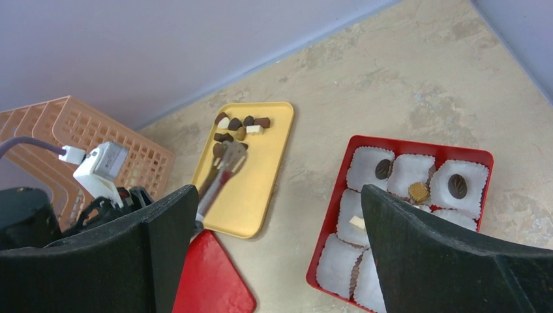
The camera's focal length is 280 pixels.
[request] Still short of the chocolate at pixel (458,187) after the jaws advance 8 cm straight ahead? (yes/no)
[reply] Yes
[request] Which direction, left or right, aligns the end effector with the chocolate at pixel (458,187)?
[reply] right
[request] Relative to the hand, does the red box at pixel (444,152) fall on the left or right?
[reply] right
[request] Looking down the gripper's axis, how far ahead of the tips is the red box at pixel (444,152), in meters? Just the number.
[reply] 0.195
